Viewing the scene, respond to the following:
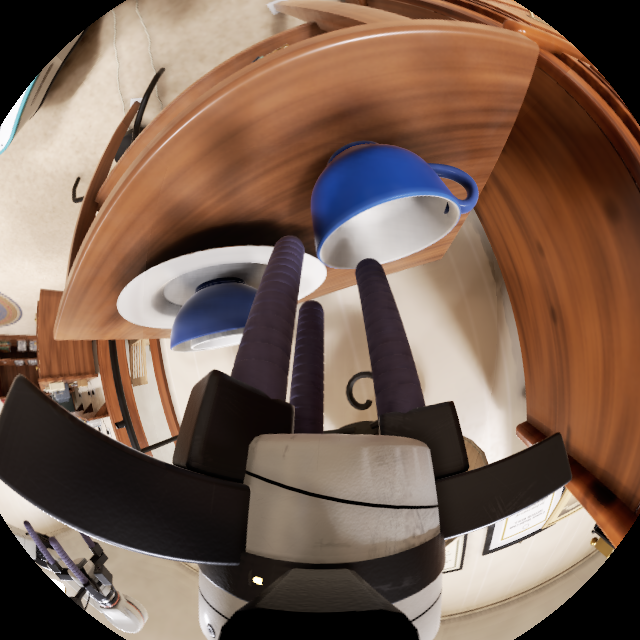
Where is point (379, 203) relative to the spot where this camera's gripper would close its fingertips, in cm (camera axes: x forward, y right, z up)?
(-5.9, 2.1, 1.7)

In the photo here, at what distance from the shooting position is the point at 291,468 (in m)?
0.034

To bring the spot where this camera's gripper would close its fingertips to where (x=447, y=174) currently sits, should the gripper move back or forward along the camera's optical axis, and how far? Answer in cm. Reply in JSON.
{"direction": "back", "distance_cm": 3.2}

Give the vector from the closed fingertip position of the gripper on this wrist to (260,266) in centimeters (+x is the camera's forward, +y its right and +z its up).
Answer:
(10.6, -6.9, 3.1)

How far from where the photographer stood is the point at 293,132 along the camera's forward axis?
9.1 centimetres

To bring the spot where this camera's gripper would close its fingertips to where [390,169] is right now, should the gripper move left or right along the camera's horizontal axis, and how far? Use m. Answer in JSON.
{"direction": "right", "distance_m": 0.028}

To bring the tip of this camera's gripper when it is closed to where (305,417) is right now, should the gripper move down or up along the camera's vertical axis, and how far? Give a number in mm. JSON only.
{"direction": "down", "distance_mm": 72}

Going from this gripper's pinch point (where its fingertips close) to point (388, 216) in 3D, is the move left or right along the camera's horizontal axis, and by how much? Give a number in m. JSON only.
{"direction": "right", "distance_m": 0.050}

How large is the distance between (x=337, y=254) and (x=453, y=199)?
83mm

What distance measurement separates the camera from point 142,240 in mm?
131

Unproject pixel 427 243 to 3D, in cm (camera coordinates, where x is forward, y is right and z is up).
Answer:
(13.9, 7.5, 5.4)

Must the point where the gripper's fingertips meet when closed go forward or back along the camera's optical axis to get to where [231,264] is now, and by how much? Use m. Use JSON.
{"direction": "forward", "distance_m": 0.079}

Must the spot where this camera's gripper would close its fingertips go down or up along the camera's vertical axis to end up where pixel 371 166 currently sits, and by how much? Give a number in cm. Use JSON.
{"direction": "up", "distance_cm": 3.8}

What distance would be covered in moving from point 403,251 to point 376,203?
0.084m

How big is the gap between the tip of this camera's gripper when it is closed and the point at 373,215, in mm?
66

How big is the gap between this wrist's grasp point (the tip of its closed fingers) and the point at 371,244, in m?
0.050

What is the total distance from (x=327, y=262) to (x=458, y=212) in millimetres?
83

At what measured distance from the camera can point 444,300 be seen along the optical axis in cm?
52.0

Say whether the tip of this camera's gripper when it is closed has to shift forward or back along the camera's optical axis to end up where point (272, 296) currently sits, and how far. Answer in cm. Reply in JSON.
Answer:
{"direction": "back", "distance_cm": 6.1}

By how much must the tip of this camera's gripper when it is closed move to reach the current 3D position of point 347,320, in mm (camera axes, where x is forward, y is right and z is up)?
(464, 72, -31)
